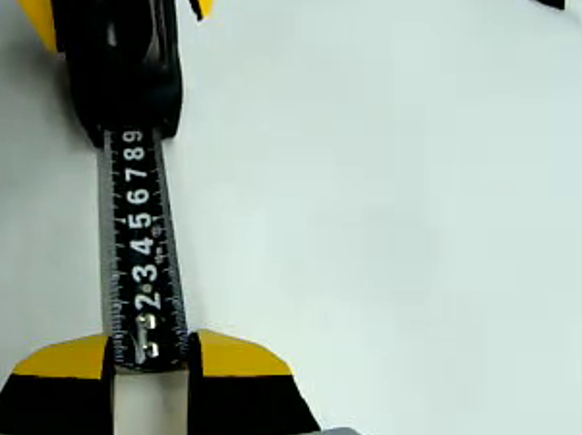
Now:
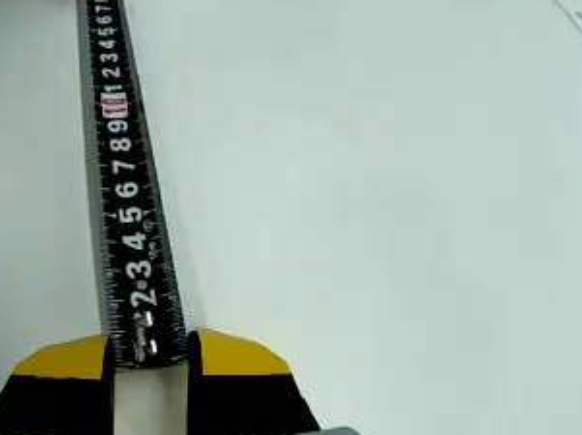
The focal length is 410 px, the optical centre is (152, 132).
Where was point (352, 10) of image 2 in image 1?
[455, 195]
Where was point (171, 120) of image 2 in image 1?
hidden
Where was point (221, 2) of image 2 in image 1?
[298, 185]
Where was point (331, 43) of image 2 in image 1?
[431, 256]
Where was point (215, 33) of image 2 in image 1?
[290, 245]
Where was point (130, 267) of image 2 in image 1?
moved
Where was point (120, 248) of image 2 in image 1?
moved
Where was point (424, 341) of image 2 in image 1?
out of view
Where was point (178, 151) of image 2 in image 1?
out of view
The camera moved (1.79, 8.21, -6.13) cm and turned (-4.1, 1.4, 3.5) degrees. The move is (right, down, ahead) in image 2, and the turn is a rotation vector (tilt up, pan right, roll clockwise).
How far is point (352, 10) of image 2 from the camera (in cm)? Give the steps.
Match in image 1: (455, 195)
Lens distortion: too large to triangulate
Depth: about 21.6 cm
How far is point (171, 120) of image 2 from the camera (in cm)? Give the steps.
Match in image 1: hidden, so can't triangulate
Depth: about 18.3 cm
